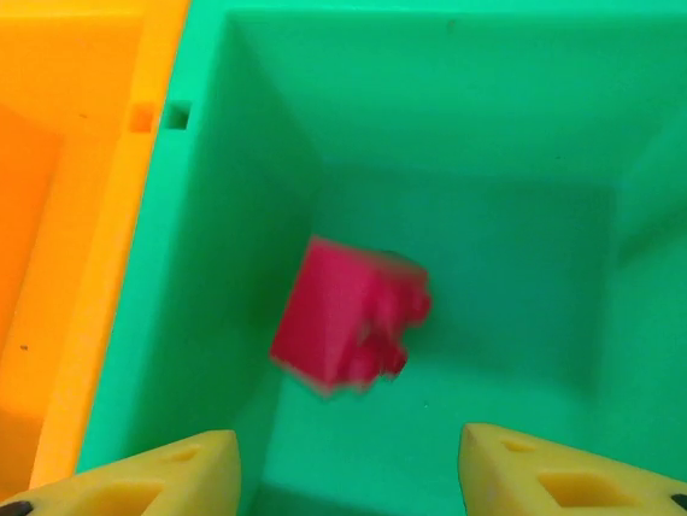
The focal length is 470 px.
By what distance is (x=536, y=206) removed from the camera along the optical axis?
0.489 feet

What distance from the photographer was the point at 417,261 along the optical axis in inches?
6.17

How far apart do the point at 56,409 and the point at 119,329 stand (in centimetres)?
2.1

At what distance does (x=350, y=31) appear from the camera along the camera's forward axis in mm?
102

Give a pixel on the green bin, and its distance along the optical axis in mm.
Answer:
[499, 101], 112 mm

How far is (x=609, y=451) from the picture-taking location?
120mm

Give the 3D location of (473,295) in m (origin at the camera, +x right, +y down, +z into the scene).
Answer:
(0.042, 0.012, 0.151)

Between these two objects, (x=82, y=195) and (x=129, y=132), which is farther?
(x=82, y=195)

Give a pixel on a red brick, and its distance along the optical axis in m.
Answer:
(350, 317), 0.122 m

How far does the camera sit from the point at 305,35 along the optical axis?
0.348 ft

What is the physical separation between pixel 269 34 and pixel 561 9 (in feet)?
0.199

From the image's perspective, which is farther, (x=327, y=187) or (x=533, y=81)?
(x=327, y=187)

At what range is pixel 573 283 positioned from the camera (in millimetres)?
144

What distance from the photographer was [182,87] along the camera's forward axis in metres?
0.101

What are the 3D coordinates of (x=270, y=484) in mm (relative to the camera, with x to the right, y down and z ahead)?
(-24, 75, 154)

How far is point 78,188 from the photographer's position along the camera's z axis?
197mm

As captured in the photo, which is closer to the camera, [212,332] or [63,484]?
[63,484]

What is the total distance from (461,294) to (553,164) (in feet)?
0.157

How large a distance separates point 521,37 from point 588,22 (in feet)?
0.039
